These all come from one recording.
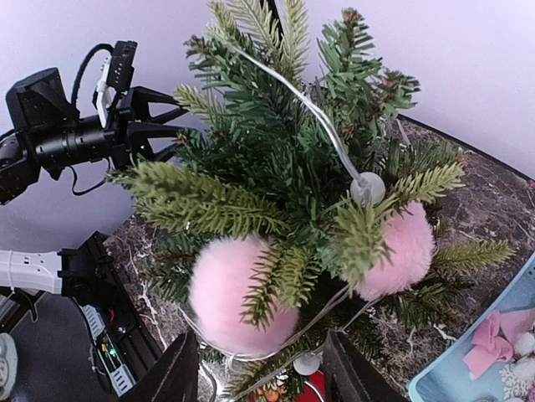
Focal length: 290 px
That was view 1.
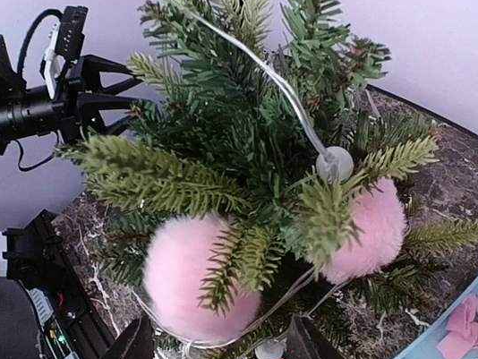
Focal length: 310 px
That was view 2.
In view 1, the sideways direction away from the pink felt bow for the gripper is left.
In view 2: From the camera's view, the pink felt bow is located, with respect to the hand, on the right.
